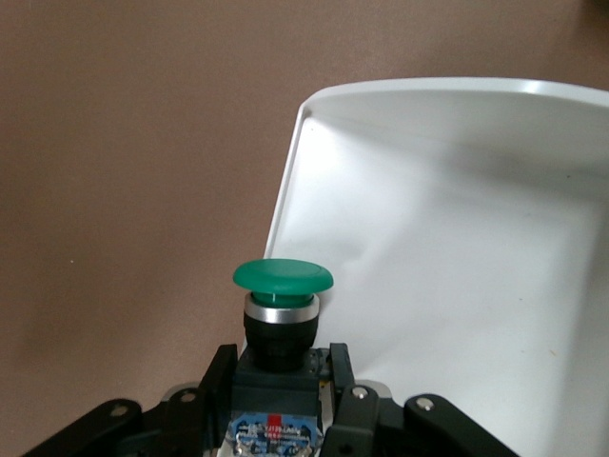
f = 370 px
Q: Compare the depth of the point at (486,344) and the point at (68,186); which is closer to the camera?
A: point at (486,344)
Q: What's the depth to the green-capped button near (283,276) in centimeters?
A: 13.6
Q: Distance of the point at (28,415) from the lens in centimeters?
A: 26.3
